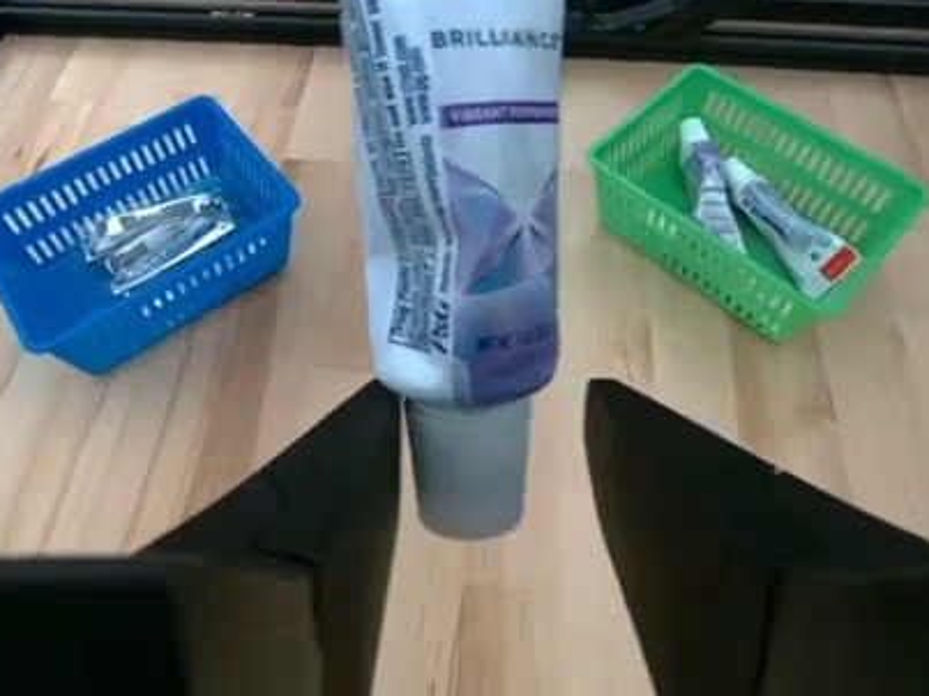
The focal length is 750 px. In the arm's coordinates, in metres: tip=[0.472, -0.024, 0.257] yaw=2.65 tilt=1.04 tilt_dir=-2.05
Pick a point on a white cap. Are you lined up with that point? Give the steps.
White cap: pixel (466, 441)
Going straight down, the gripper lands at: (499, 418)
Gap right in the image ≈ -0.005 m
Gap up in the image ≈ -0.010 m
Image right, in the arm's axes = (cos(yaw), sin(yaw)) = (cos(2.65), sin(2.65)) = (-0.882, 0.472)
Image up, in the arm's axes = (-sin(yaw), cos(yaw)) = (-0.472, -0.882)
Move = gap right × image right + gap up × image up = -0.005 × (-0.882, 0.472) + (-0.010) × (-0.472, -0.882) = (0.009, 0.006) m
Target = tip + move = (0.472, -0.024) + (0.009, 0.006) = (0.481, -0.018) m
Length of the move = √(0.009² + 0.006²) = 0.011 m
Lined up (within 0.02 m)? 0.011 < 0.02, so yes
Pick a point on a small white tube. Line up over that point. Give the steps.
Small white tube: pixel (704, 146)
Going straight down, the gripper lands at: (499, 418)
Gap right in the image ≈ 0.152 m
Gap up in the image ≈ 0.301 m
Image right, in the arm's axes = (cos(yaw), sin(yaw)) = (cos(2.65), sin(2.65)) = (-0.882, 0.472)
Image up, in the arm's axes = (-sin(yaw), cos(yaw)) = (-0.472, -0.882)
Move = gap right × image right + gap up × image up = 0.152 × (-0.882, 0.472) + 0.301 × (-0.472, -0.882) = (-0.276, -0.194) m
Target = tip + move = (0.472, -0.024) + (-0.276, -0.194) = (0.196, -0.218) m
Length of the move = √((-0.276)² + (-0.194)²) = 0.337 m
Lined up to begin with (within 0.02 m)? 0.337 ≥ 0.02, so no
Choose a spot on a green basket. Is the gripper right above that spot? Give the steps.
Green basket: pixel (835, 180)
Going straight down, the gripper lands at: (499, 418)
Gap right in the image ≈ 0.217 m
Gap up in the image ≈ 0.262 m
Image right, in the arm's axes = (cos(yaw), sin(yaw)) = (cos(2.65), sin(2.65)) = (-0.882, 0.472)
Image up, in the arm's axes = (-sin(yaw), cos(yaw)) = (-0.472, -0.882)
Move = gap right × image right + gap up × image up = 0.217 × (-0.882, 0.472) + 0.262 × (-0.472, -0.882) = (-0.315, -0.129) m
Target = tip + move = (0.472, -0.024) + (-0.315, -0.129) = (0.157, -0.153) m
Length of the move = √((-0.315)² + (-0.129)²) = 0.340 m
Lined up (within 0.02 m)? 0.340 ≥ 0.02, so no
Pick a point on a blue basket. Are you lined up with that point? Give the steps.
Blue basket: pixel (88, 326)
Going straight down, the gripper lands at: (499, 418)
Gap right in the image ≈ -0.179 m
Gap up in the image ≈ 0.159 m
Image right, in the arm's axes = (cos(yaw), sin(yaw)) = (cos(2.65), sin(2.65)) = (-0.882, 0.472)
Image up, in the arm's axes = (-sin(yaw), cos(yaw)) = (-0.472, -0.882)
Move = gap right × image right + gap up × image up = -0.179 × (-0.882, 0.472) + 0.159 × (-0.472, -0.882) = (0.083, -0.225) m
Target = tip + move = (0.472, -0.024) + (0.083, -0.225) = (0.555, -0.249) m
Length of the move = √(0.083² + (-0.225)²) = 0.240 m
Lined up (within 0.02 m)? 0.240 ≥ 0.02, so no
